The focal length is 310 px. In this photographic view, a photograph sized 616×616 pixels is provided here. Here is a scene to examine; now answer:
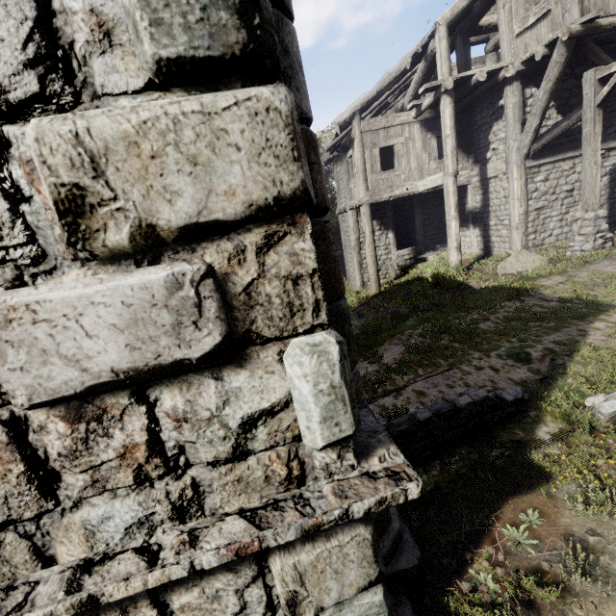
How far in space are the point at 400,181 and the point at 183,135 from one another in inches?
528

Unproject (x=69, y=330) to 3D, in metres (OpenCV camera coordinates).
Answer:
(-1.08, 0.10, 1.39)

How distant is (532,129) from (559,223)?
3.47 meters

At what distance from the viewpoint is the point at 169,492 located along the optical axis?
1719mm

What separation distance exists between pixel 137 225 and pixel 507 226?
43.6 ft

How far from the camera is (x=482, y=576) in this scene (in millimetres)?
2764

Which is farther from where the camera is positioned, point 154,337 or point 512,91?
point 512,91

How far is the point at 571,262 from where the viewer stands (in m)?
8.13

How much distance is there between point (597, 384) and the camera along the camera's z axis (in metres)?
4.01

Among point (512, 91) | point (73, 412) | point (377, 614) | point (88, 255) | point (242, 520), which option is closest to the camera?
point (88, 255)

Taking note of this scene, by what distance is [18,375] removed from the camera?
139cm

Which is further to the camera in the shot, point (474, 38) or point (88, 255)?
point (474, 38)

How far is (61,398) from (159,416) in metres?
0.44

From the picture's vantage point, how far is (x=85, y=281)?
1.40 meters

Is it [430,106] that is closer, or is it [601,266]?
[601,266]

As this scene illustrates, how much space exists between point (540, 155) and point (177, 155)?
43.4ft

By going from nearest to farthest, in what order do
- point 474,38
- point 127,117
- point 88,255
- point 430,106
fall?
point 127,117 < point 88,255 < point 430,106 < point 474,38

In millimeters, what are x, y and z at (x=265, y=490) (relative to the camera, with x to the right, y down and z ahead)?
(-254, 1080, 1824)

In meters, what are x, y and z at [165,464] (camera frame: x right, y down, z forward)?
(-0.78, 0.85, 1.68)

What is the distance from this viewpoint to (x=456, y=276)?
1070 centimetres

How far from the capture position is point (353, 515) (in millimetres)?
1702

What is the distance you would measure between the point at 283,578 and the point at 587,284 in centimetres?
820

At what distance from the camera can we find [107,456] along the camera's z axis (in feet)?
5.29
